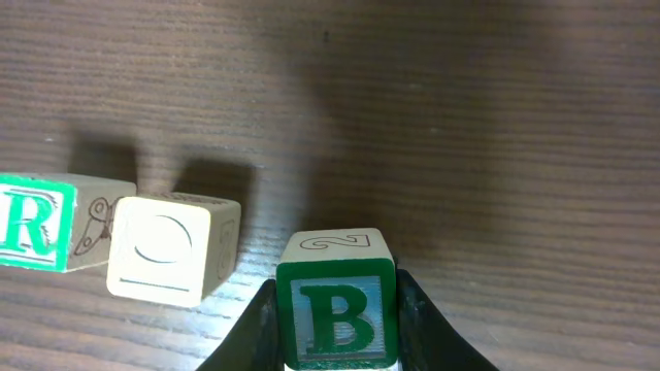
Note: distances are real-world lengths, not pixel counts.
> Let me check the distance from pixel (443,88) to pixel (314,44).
0.051 metres
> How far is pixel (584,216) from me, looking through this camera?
0.120 metres
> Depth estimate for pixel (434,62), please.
0.123 metres
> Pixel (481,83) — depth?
0.122 metres
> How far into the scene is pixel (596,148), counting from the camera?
0.119 metres
